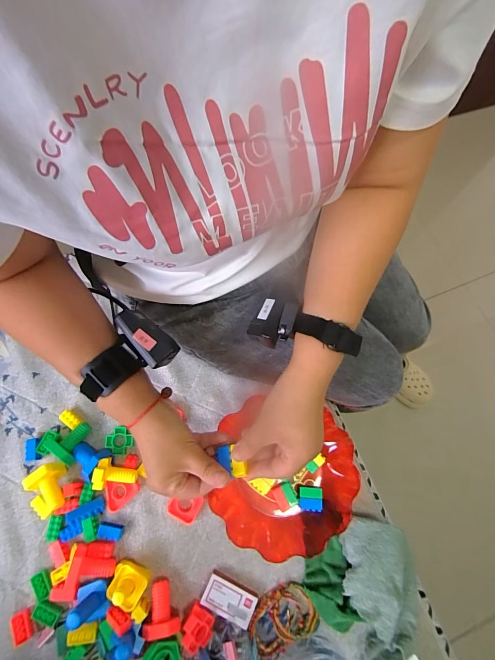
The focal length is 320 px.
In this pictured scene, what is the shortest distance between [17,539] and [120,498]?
14.7 cm

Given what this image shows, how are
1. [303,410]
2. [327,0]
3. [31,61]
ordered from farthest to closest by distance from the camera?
[303,410]
[327,0]
[31,61]

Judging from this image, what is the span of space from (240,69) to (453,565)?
1.448 meters

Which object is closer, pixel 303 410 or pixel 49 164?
pixel 49 164

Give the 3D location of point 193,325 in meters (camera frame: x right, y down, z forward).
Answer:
(-0.071, -0.006, 0.417)

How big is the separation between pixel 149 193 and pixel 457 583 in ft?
4.716

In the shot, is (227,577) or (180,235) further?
(227,577)

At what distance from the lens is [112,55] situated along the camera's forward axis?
0.452 ft

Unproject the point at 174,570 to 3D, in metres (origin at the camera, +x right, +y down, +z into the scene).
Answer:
(-0.101, 0.330, 0.438)

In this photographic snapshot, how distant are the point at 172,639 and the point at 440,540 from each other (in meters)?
1.096

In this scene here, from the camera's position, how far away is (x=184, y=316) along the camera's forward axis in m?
0.416

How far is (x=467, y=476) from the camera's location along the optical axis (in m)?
1.096

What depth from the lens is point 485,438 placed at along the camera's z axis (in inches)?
42.24

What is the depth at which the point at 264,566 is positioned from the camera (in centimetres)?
44.6

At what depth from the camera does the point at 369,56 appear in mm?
158

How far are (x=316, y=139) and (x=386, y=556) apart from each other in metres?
0.481

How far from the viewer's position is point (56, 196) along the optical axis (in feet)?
0.534

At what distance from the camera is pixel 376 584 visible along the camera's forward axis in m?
0.395

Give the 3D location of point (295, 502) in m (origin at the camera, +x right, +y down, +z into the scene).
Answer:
(0.069, 0.248, 0.460)

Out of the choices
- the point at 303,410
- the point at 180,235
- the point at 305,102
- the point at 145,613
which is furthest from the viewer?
the point at 145,613

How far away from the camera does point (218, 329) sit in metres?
0.407

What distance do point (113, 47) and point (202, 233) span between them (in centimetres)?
10.0

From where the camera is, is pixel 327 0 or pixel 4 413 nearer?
pixel 327 0
